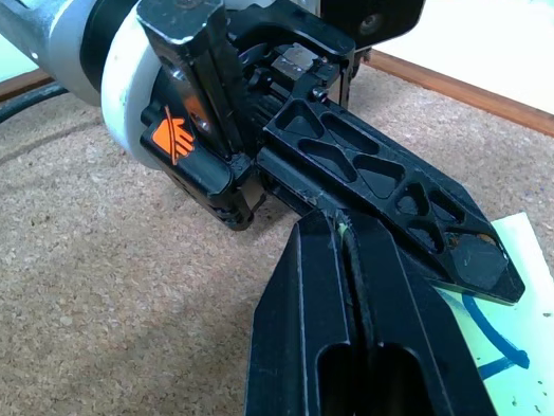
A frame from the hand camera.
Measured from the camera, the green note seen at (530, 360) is 12.5 cm away.
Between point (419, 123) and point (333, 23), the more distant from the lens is point (419, 123).
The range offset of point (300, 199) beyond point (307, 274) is 4.4 cm.
